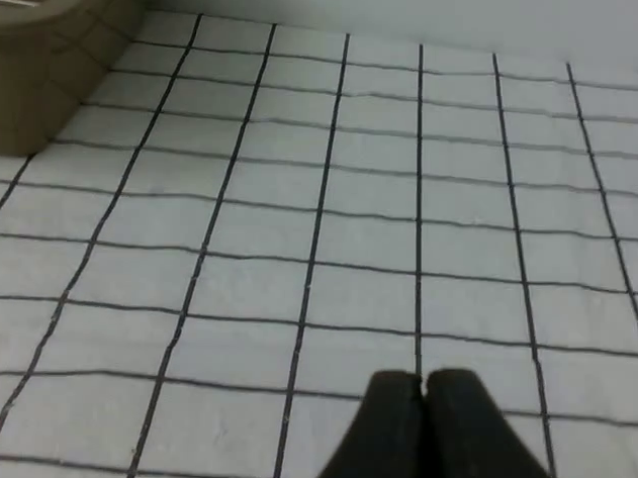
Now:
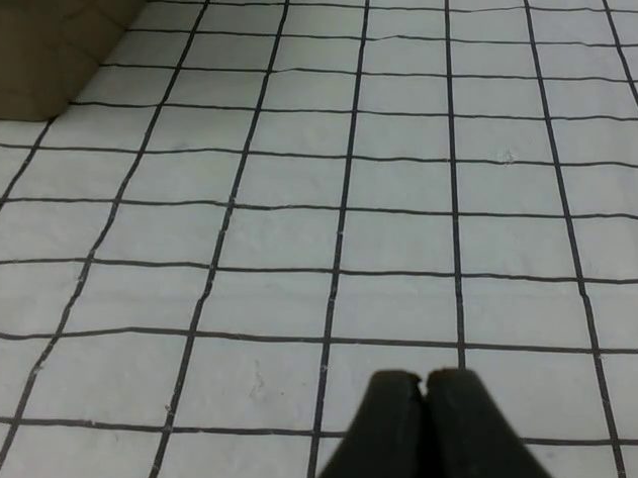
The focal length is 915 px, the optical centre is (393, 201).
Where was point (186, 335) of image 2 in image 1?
[154, 379]
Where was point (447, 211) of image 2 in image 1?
[411, 270]
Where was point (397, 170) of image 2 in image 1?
[365, 226]
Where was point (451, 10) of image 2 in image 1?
[424, 71]
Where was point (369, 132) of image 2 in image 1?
[340, 187]
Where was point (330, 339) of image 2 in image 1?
[293, 390]
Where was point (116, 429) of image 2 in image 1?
[84, 469]
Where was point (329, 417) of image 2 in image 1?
[288, 467]
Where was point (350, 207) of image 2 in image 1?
[318, 261]
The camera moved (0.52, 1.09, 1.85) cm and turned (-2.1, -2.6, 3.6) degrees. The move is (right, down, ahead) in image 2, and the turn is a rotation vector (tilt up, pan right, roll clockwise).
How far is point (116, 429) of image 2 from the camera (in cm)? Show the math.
Match in image 1: (84, 469)
Lens distortion: small
With the camera's turn undone = (84, 469) rotated by (2.1, 2.6, -3.6) degrees = (148, 447)
Parallax in x = 148 − 116 = 32 px
Pixels from centre = 148 − 393 = -245 px
Depth = (focal length × move right − pixels from centre × move ahead) / parallax = (915 × 0.52 − (-245) × 1.85) / 32 = (475.8 − (-453.25)) / 32 = 929.05 / 32 = 29.0 cm
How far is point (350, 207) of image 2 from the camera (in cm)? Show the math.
Match in image 1: (318, 261)
Lens distortion: small
With the camera's turn undone = (318, 261) rotated by (2.1, 2.6, -3.6) degrees = (363, 231)
Parallax in y = 231 − 207 = 24 px
Pixels from centre = 231 − 201 = 30 px
Depth = (focal length × move down − pixels from centre × move ahead) / parallax = (915 × 1.09 − 30 × 1.85) / 24 = (997.35 − 55.5) / 24 = 941.85 / 24 = 39.2 cm
